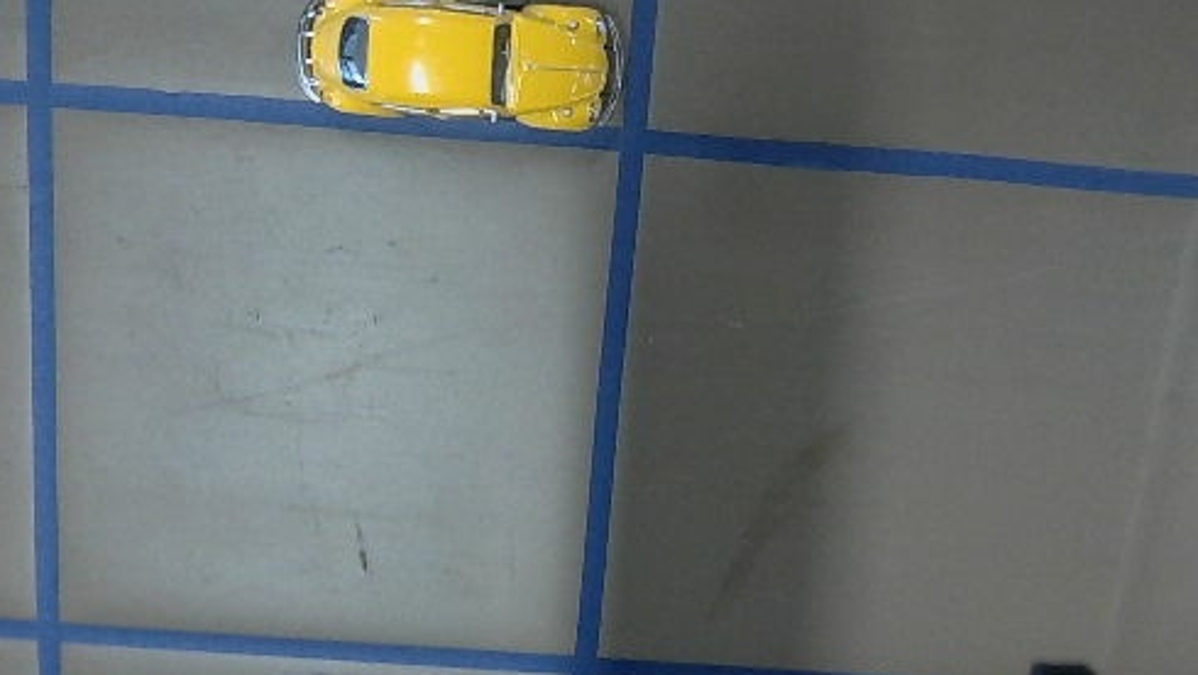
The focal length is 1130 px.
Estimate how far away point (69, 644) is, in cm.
51.5
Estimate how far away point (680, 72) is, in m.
0.463
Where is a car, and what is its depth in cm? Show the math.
Pixel: (385, 55)
Edges: (454, 117), (463, 0)
Size in pixels = √((463 - 454)² + (117 - 0)²) = 117 px
Physical size ≈ 4.4 cm
Distance from the camera = focal length × physical size / size in pixels = 1130 × 4.4 / 117 = 42.5 cm
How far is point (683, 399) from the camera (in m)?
0.493
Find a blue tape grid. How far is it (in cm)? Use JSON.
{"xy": [42, 94], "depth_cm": 46.1}
